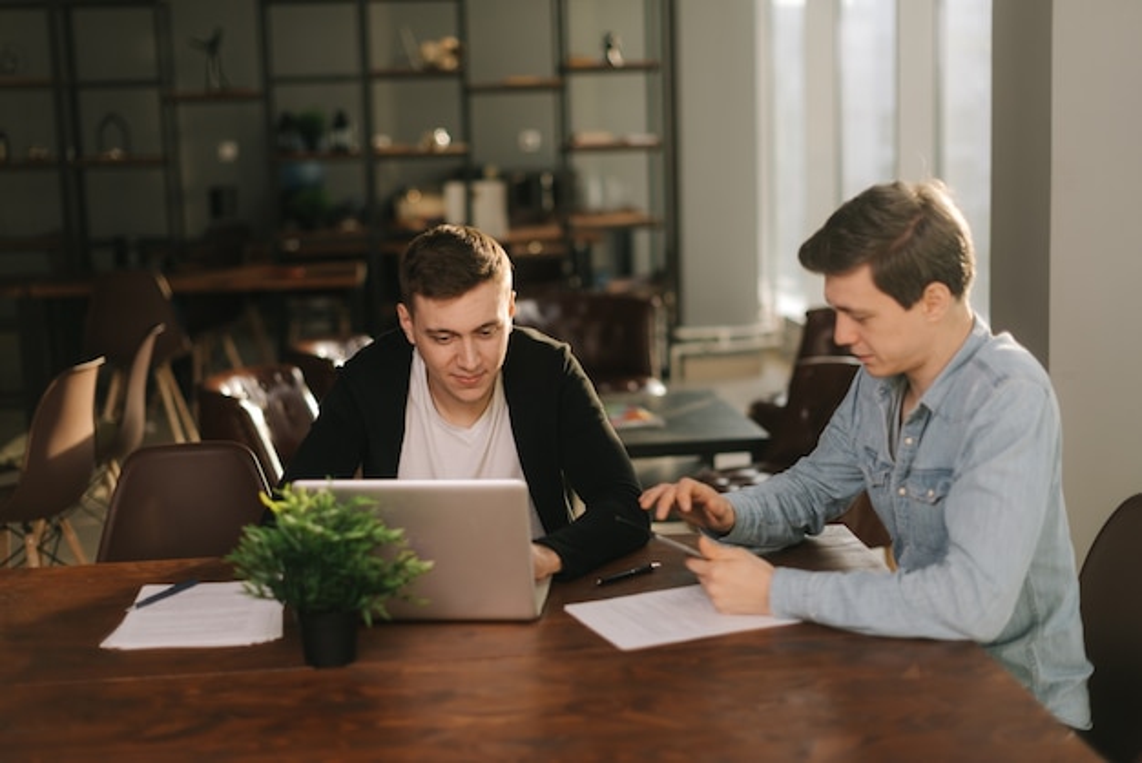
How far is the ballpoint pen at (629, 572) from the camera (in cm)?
244.7
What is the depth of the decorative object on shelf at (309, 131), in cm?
1034.4
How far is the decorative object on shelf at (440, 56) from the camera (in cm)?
983.6
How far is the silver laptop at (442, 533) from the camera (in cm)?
217.0
